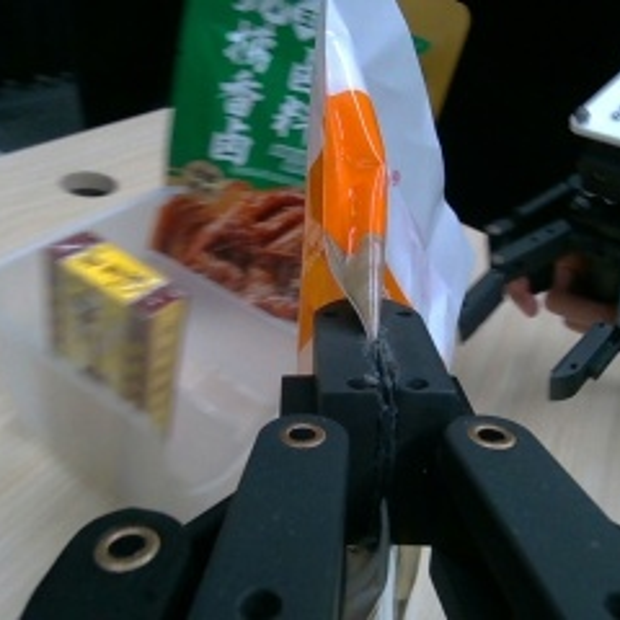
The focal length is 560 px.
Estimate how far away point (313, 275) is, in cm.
11.8
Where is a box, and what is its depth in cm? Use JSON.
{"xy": [161, 471], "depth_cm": 23.3}
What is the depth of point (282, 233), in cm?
36.5
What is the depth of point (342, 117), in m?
0.107
